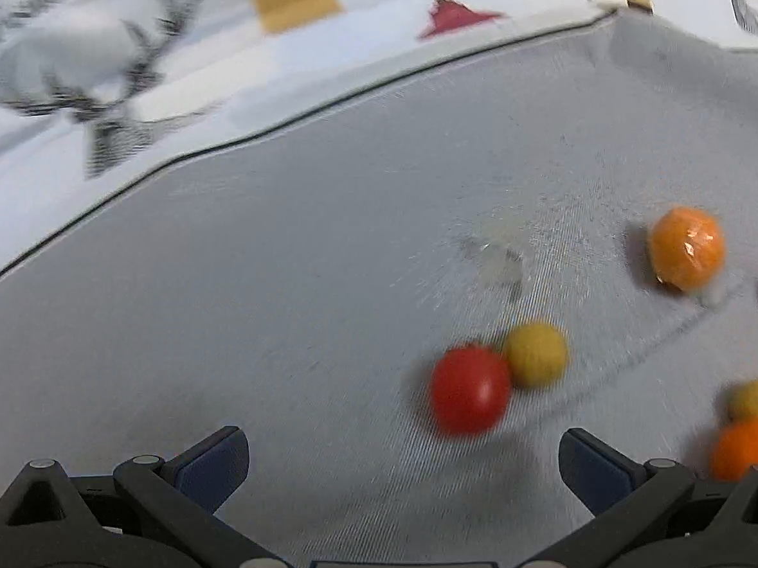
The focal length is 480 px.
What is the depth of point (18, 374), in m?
0.188
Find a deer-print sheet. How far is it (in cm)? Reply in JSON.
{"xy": [115, 33], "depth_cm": 24.7}
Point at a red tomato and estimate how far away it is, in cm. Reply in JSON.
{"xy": [469, 378], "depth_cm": 16.5}
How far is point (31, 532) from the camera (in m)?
0.053
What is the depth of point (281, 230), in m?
0.220
